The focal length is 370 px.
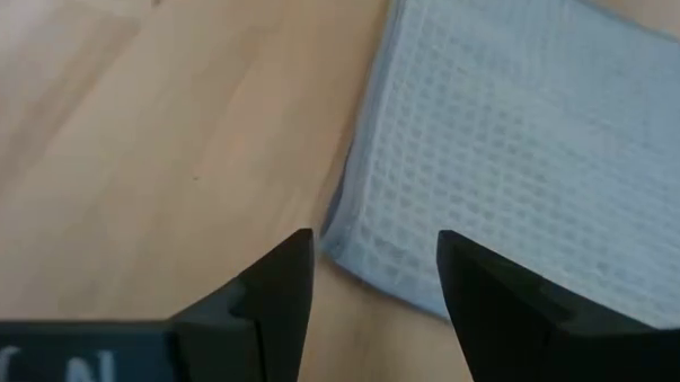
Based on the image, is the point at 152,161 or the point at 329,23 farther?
the point at 329,23

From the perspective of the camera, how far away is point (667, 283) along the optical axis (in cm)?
16.2

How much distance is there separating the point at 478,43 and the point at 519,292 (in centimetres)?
16.1

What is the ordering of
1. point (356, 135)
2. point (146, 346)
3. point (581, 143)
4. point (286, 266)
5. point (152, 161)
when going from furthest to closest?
point (581, 143), point (356, 135), point (152, 161), point (286, 266), point (146, 346)

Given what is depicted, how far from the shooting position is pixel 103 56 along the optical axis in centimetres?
14.0

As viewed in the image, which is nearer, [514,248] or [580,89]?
[514,248]

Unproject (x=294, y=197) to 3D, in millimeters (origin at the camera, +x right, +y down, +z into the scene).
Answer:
(-17, 3, 137)

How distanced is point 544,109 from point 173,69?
0.17 m

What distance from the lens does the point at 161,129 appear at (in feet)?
0.44

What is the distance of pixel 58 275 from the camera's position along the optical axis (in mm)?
109

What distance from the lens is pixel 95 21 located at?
14.4cm

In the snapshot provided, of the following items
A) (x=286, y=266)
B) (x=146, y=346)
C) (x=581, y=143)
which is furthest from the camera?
(x=581, y=143)

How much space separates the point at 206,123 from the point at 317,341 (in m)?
0.09

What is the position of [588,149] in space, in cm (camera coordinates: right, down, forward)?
(12.3, -2.1, 18.2)

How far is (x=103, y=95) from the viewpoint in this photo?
13.4 centimetres

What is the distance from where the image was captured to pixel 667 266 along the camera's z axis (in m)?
0.17

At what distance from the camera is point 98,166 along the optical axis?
0.406 ft

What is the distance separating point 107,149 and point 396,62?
126mm

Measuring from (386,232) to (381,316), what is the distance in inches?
1.20

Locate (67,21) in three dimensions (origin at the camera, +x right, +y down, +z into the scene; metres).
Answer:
(-0.107, -0.067, 0.141)

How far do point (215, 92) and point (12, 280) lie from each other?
90mm

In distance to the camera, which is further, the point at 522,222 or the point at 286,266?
the point at 522,222

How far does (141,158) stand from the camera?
12.8 cm
